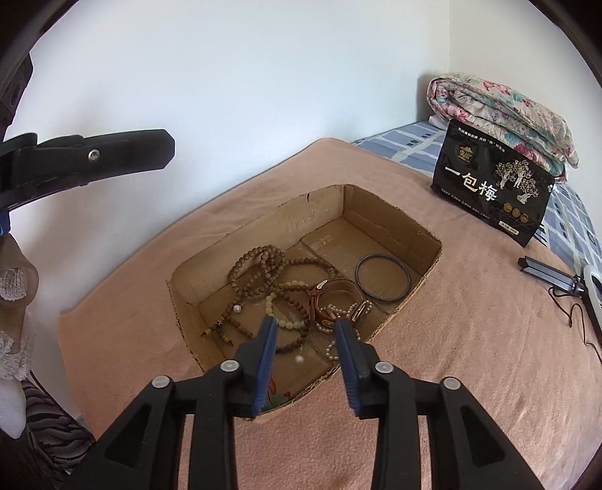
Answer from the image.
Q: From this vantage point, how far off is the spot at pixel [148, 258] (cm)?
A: About 31.8 cm.
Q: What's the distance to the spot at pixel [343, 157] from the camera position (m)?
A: About 0.475 m from the camera.
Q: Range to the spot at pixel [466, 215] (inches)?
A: About 13.5 in.
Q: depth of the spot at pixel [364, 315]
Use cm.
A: The depth is 23.4 cm.
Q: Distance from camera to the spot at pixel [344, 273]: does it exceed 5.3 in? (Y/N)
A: Y
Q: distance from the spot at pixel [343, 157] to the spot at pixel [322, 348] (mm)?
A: ~417 mm
